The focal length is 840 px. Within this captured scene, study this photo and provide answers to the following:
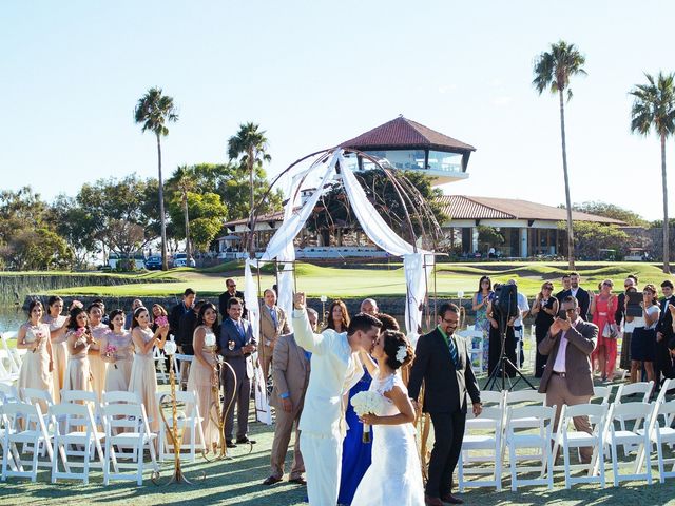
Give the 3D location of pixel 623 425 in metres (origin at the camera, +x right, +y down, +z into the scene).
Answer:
(3.13, 1.89, 9.18)

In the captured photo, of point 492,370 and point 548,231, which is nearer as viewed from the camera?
point 492,370

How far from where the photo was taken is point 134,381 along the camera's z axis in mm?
10234

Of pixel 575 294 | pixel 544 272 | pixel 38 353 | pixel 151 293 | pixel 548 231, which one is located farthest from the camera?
pixel 548 231

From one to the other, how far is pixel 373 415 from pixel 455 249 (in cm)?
6441

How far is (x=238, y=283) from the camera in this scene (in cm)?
4478

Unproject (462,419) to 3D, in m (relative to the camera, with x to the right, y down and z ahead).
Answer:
(1.17, 1.55, 7.84)

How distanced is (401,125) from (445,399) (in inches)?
2810

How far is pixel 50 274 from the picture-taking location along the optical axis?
180 feet

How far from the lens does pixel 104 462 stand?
861 cm

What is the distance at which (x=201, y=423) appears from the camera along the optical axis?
10188 mm

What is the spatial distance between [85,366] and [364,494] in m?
5.66

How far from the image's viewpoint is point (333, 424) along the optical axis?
6.77 metres

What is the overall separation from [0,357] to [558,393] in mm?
8501

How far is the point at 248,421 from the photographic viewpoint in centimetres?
1187

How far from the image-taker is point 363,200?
13.2 metres

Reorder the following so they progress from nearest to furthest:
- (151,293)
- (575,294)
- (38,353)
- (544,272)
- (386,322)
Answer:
(386,322)
(38,353)
(575,294)
(151,293)
(544,272)

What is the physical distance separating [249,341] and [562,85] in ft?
140

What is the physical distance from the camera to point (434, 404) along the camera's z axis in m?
7.72

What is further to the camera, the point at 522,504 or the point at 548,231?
the point at 548,231

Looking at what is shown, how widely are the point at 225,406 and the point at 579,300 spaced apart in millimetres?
7579

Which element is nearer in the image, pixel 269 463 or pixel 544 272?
pixel 269 463

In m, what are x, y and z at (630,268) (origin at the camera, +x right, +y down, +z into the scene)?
(15.55, 0.81, 44.56)
